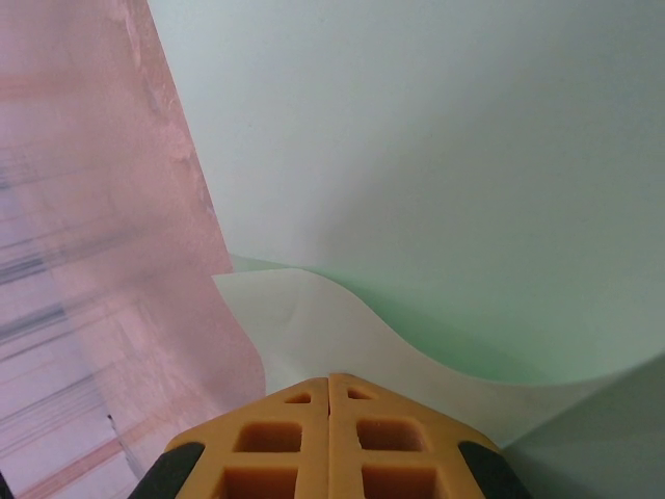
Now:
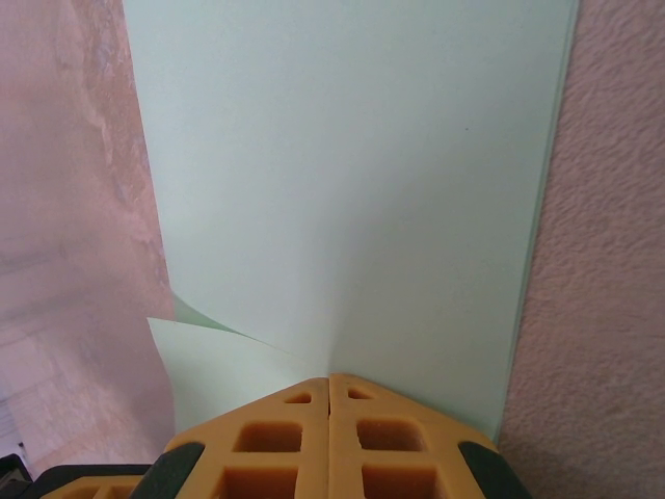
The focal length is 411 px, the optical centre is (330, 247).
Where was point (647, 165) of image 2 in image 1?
out of view
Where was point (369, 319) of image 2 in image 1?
[527, 172]
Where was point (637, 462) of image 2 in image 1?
out of view
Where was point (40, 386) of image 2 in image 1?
[114, 357]
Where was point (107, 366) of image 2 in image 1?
[166, 327]
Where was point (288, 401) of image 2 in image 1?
on the gripper
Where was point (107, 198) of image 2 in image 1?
[142, 115]
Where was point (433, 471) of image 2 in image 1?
on the gripper
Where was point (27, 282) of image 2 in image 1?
[89, 248]
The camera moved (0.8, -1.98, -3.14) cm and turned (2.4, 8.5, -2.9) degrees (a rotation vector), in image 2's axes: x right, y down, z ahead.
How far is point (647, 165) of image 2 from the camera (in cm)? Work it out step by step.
Same point in image 1: out of view, so can't triangulate
Depth by eye ≈ 4.7 cm
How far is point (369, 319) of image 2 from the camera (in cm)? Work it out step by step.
Same point in image 1: (527, 172)
Lens distortion: small
Corrected for the turn = (527, 172) rotated by (-2.4, -8.5, 2.9) degrees = (458, 201)
Parallax in y = 201 − 319 = -118 px
Pixels from centre = 201 − 247 = -46 px
Depth = (focal length × move down − pixels from centre × move ahead) ÷ parallax = (411 × (-1.98) − (-46) × (-3.14)) ÷ (-118) = (-813.78 − 144.44) ÷ (-118) = -958.22 ÷ (-118) = 8.1 cm
